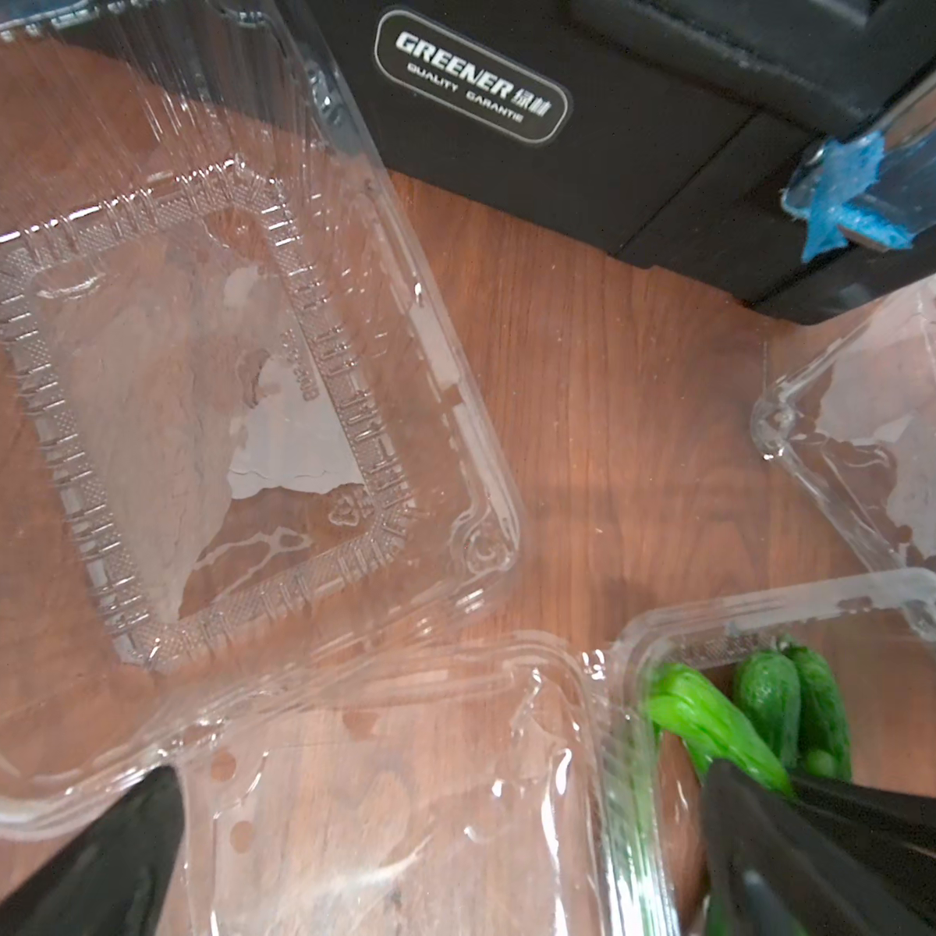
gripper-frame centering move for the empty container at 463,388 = right 0.5 centimetres / up 2.6 centimetres
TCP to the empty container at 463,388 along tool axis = 12.7 centimetres
